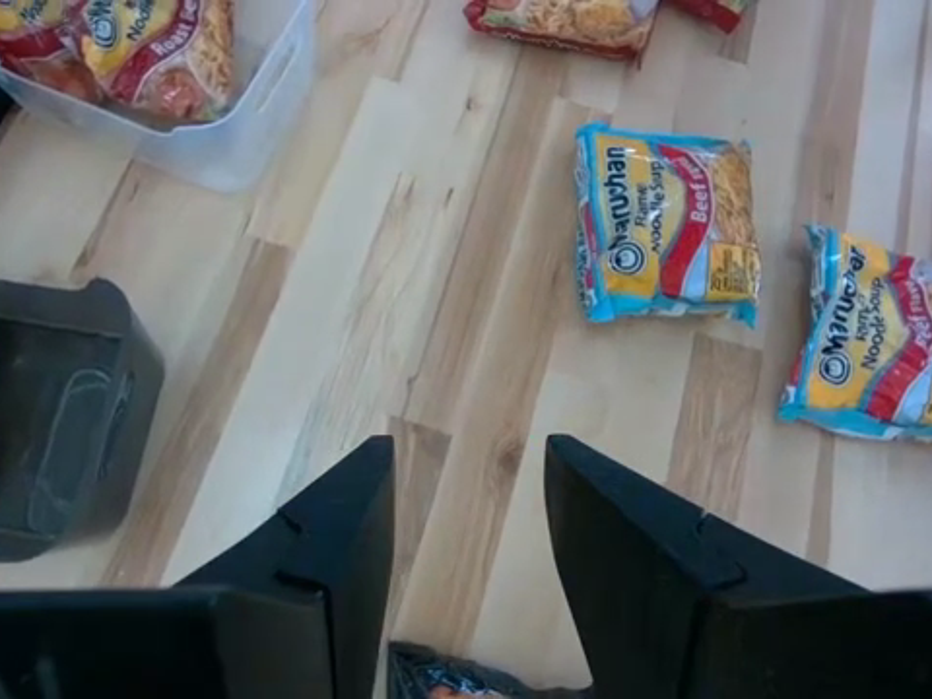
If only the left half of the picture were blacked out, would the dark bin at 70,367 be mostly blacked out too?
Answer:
yes
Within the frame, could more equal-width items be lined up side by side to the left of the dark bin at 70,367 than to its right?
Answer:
no
